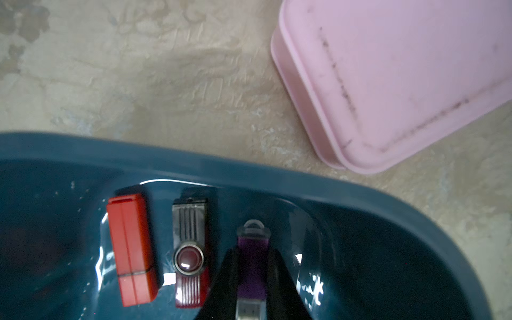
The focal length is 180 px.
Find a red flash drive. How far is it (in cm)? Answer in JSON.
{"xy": [137, 277], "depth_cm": 9.6}
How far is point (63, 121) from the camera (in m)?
0.103
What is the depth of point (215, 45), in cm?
10.5
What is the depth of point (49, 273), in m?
0.084
